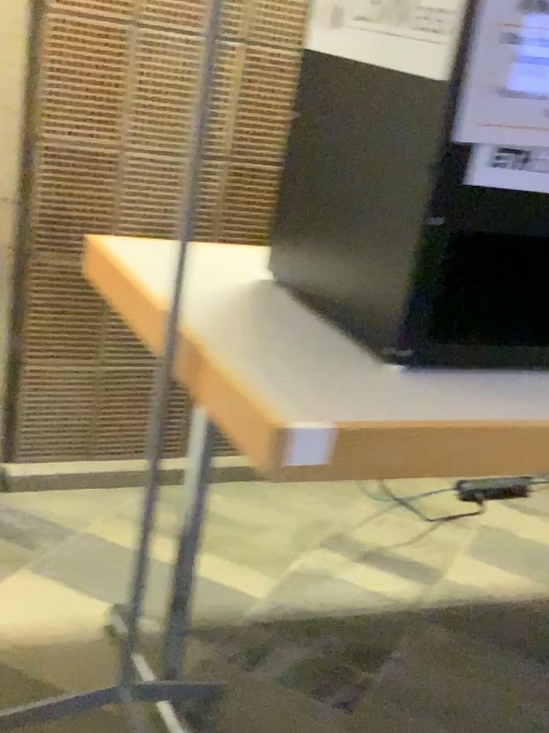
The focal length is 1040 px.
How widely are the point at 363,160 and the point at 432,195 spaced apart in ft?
0.36

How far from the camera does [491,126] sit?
1.33 metres

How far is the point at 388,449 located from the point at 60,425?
1424mm

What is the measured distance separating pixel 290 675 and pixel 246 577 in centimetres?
34

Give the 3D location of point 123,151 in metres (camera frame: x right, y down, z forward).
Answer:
(-0.33, -0.48, 2.35)

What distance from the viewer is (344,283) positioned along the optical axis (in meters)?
1.46

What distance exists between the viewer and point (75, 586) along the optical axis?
6.87 ft

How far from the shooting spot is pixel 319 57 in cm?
150

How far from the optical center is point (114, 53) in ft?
7.42

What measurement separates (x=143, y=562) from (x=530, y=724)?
826 mm

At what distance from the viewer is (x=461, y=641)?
7.16ft

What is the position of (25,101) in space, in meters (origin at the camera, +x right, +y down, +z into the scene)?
(-0.52, -0.55, 2.21)

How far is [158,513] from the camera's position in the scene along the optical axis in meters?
2.36

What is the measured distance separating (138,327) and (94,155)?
0.97 meters

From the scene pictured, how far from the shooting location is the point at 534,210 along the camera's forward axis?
1402 mm

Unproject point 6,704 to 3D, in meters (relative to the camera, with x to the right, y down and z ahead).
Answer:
(-0.45, 0.56, 1.70)

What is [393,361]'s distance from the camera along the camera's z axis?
1.43m
